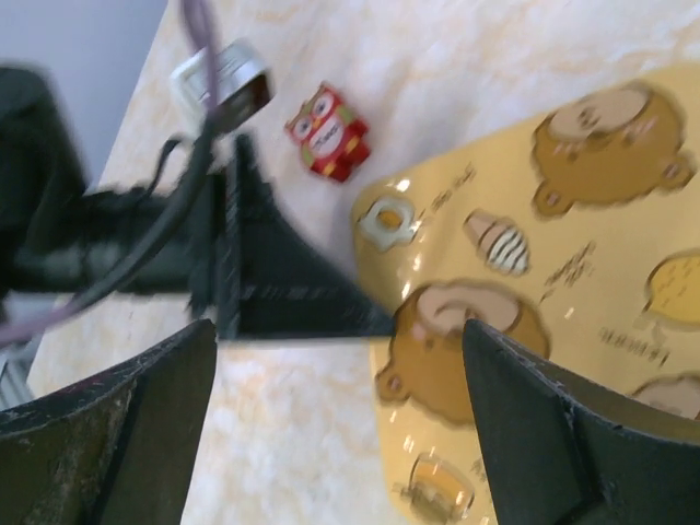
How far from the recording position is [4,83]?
200 millimetres

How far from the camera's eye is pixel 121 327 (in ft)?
1.653

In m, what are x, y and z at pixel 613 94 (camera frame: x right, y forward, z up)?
(0.114, 0.203, 0.073)

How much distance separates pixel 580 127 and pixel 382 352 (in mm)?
143

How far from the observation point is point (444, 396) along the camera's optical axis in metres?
0.227

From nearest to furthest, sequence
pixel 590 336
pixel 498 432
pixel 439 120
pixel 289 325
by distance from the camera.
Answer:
pixel 498 432, pixel 590 336, pixel 289 325, pixel 439 120

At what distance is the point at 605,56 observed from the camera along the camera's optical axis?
26.5 centimetres

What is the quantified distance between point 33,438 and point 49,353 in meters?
0.631

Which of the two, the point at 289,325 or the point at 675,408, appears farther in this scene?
the point at 289,325

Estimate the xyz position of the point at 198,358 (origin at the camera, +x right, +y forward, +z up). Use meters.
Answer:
(-0.041, 0.128, -0.026)

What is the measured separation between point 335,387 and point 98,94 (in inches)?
19.02

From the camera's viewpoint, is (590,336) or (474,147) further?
(474,147)

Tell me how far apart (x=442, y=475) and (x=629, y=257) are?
0.419ft

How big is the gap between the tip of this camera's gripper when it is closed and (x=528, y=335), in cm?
10.2

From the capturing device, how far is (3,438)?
0.188 feet

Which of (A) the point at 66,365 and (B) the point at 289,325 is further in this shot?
(A) the point at 66,365

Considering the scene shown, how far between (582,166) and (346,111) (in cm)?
18.8

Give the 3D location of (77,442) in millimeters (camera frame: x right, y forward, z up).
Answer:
(-41, 71, -27)

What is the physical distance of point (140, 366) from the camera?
0.100m

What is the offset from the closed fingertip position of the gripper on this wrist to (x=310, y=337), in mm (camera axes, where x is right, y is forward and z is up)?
(-16, 81, -15)

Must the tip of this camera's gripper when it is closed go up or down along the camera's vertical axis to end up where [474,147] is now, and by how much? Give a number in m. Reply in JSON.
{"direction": "up", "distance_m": 0.079}

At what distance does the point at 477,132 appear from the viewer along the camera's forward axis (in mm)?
303

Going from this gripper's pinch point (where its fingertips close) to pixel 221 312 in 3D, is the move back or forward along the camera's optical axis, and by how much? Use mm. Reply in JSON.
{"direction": "forward", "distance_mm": 65}

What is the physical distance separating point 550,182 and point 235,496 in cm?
33.1

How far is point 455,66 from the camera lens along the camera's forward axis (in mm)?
320

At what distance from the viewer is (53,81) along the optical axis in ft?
1.773

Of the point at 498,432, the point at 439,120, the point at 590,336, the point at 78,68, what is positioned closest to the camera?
the point at 498,432
